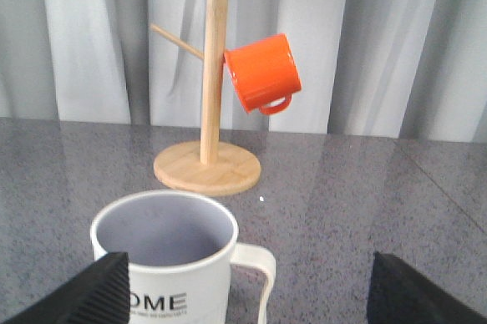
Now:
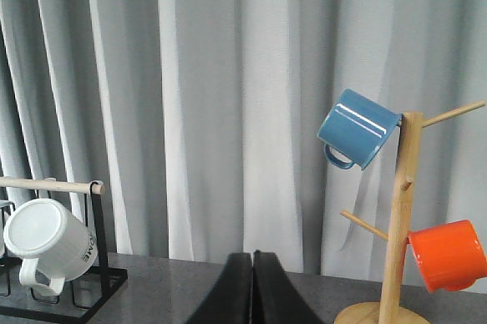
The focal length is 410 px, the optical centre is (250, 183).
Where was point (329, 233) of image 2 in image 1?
[155, 76]
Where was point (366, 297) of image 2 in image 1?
[195, 140]
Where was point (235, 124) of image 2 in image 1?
out of view
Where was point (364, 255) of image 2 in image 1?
[194, 100]
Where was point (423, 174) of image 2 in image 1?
[250, 5]
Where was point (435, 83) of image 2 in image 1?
out of view
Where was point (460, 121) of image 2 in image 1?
out of view
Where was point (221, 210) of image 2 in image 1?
[23, 52]
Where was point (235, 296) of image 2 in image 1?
on the gripper
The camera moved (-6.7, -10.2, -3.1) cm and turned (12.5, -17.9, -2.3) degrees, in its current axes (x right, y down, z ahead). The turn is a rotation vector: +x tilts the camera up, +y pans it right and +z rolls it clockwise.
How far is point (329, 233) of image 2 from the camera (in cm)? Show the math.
In image 1: (155, 76)
Lens distortion: small
With the camera's turn undone = (155, 76) rotated by (-12.5, 17.9, 2.3) degrees = (289, 169)
Parallax in y = 169 − 233 = -64 px
Pixels from centre = 169 − 183 = -14 px
Depth = (focal length × move down − pixels from centre × move ahead) / parallax = (410 × (-10.2) − (-14) × (-3.1)) / (-64) = (-4182 − 43.4) / (-64) = -4225.4 / (-64) = 66.0 cm
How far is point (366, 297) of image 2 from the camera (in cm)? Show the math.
In image 1: (195, 140)
Lens distortion: small
With the camera's turn undone = (195, 140) rotated by (-12.5, 17.9, 2.3) degrees = (325, 231)
Parallax in y = 231 − 297 = -66 px
Pixels from centre = 231 − 183 = 48 px
Depth = (focal length × move down − pixels from centre × move ahead) / parallax = (410 × (-10.2) − 48 × (-3.1)) / (-66) = (-4182 − (-148.8)) / (-66) = -4033.2 / (-66) = 61.1 cm
